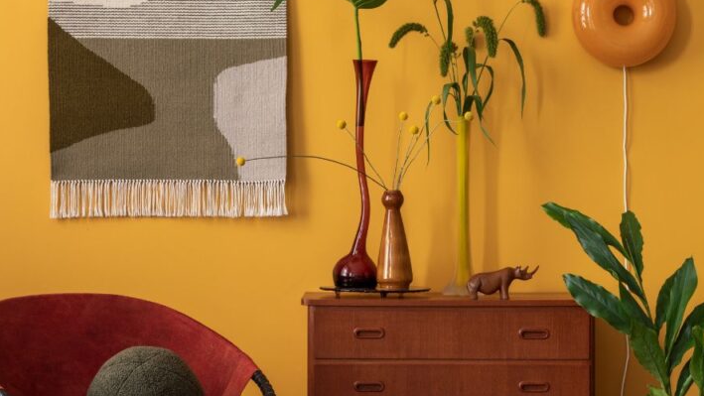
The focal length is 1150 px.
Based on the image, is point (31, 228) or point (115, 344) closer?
point (115, 344)

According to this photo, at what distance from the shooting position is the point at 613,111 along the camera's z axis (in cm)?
363

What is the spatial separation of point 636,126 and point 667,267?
457 mm

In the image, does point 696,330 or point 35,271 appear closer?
point 696,330

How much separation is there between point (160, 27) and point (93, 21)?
213 millimetres

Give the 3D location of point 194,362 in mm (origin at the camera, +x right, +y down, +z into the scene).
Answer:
(-417, 436, 3023)

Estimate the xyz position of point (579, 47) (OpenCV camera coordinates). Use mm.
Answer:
(721, -478, 3640)

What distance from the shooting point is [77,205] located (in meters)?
3.66

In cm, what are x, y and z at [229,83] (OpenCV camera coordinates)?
(-39, -36, 363)

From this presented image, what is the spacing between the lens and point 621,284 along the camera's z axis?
2.84 meters

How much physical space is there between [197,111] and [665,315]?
1.61m

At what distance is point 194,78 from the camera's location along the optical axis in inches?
143

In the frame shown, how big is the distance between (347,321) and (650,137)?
1.17 meters

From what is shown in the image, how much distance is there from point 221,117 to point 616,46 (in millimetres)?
1244

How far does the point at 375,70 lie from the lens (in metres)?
3.67

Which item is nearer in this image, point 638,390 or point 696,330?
point 696,330

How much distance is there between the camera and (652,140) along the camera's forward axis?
3625 millimetres

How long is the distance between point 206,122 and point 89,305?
32.6 inches

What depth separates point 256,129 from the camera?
3.64m

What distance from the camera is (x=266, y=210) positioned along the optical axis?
12.0 ft

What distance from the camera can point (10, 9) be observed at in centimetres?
369
